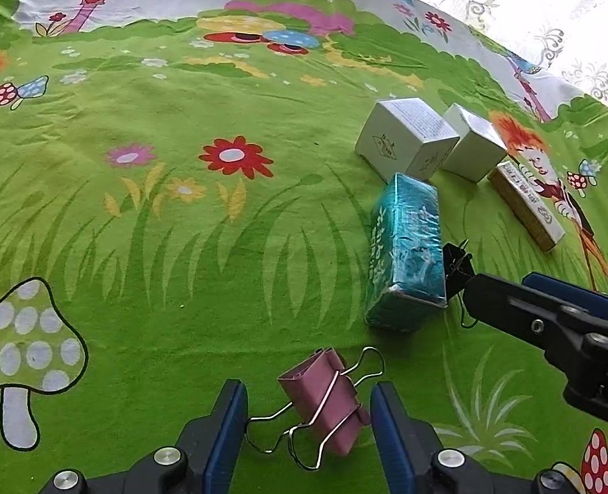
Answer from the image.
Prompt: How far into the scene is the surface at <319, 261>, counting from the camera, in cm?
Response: 16.6 cm or so.

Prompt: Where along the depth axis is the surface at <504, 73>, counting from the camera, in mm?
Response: 432 mm.

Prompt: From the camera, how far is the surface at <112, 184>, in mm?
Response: Approximately 157 mm.

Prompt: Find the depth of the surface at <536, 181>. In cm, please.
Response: Roughly 30.4 cm.

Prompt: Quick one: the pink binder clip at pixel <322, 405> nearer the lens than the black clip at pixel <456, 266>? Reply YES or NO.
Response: YES

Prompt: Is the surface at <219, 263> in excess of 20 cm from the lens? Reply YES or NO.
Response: NO

